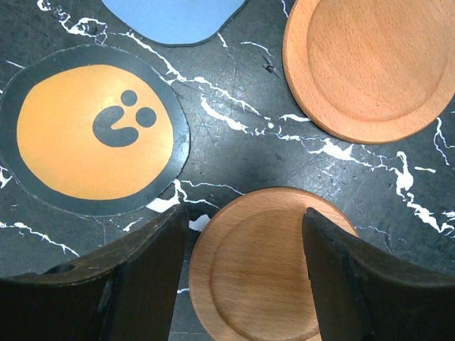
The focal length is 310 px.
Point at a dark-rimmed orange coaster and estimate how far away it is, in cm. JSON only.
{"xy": [95, 131], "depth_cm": 15.0}
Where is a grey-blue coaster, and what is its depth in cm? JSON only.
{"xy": [174, 14], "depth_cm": 14.7}
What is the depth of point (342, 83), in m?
0.149
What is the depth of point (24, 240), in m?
0.153
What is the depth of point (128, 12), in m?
0.146
